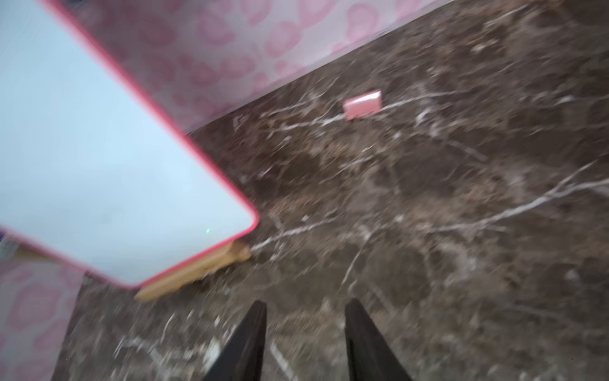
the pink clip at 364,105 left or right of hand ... right
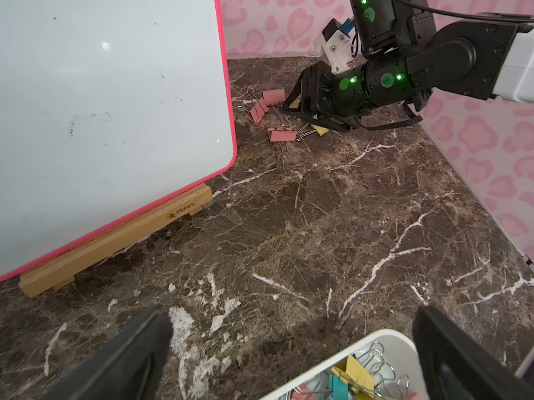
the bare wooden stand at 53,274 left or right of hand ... left
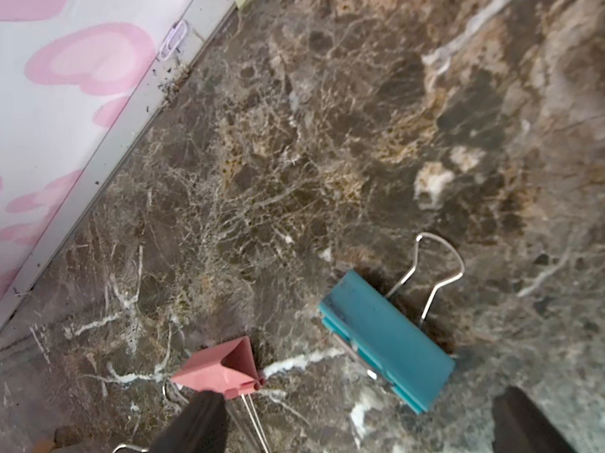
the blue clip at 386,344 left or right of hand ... right
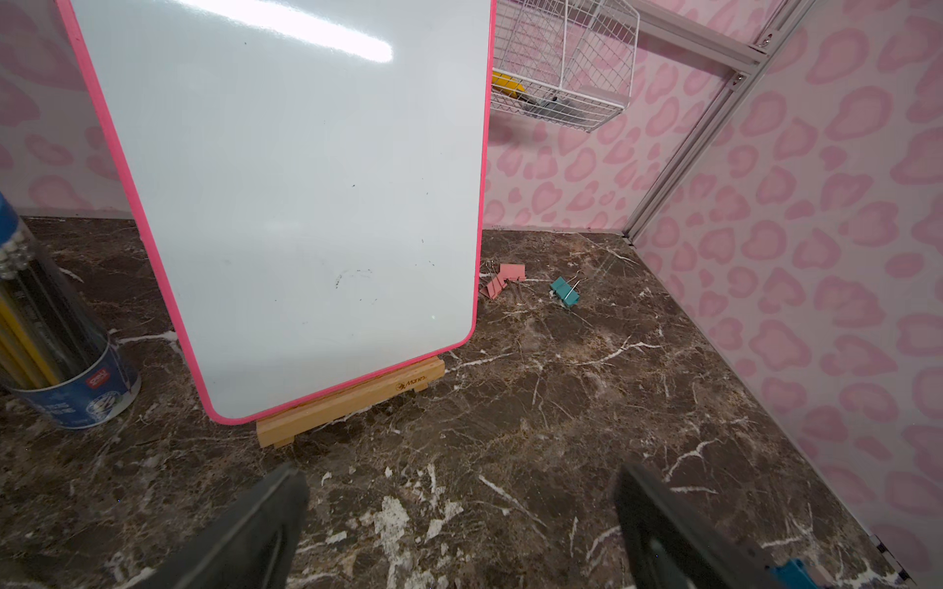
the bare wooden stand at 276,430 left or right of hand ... left
